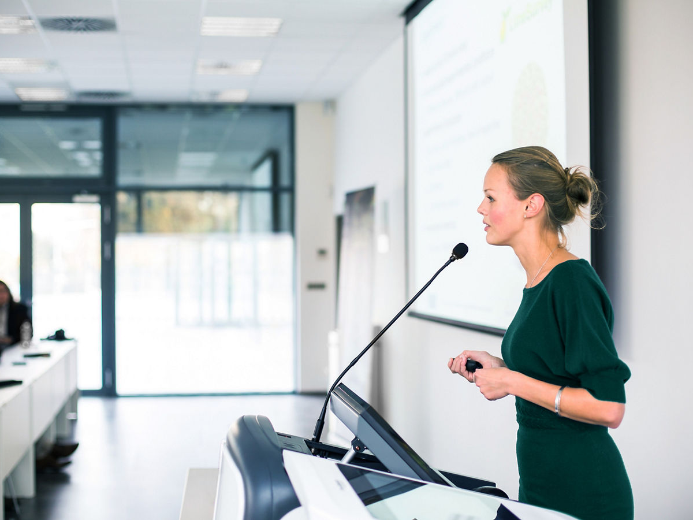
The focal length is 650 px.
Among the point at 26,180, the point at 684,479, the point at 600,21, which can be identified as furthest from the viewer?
the point at 26,180

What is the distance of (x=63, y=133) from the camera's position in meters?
7.52

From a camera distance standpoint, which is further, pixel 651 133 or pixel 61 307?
pixel 61 307

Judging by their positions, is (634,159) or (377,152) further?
(377,152)

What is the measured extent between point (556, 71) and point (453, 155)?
45.0 inches

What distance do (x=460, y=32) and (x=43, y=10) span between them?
2.98 m

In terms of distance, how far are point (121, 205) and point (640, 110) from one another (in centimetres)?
655

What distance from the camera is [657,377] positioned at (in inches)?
80.7

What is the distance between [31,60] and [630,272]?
5.54 meters

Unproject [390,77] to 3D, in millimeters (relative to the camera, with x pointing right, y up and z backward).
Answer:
(369, 1521, -5439)

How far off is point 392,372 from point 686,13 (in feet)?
12.2

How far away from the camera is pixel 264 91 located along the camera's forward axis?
7041mm

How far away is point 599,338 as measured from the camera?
125 centimetres

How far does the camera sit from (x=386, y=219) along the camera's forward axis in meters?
5.51

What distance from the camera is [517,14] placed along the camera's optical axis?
2.94 m

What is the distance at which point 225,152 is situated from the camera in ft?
25.6

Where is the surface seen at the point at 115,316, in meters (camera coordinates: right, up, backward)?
(-2.70, -0.67, -7.61)

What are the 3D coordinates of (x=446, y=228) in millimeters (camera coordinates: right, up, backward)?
(579, 183, -3787)

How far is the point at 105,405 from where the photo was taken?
7.11 metres

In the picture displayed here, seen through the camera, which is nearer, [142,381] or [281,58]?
[281,58]

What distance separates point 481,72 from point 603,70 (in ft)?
3.47

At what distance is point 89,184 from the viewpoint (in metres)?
7.53

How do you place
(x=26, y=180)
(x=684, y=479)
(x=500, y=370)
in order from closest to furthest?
(x=500, y=370), (x=684, y=479), (x=26, y=180)
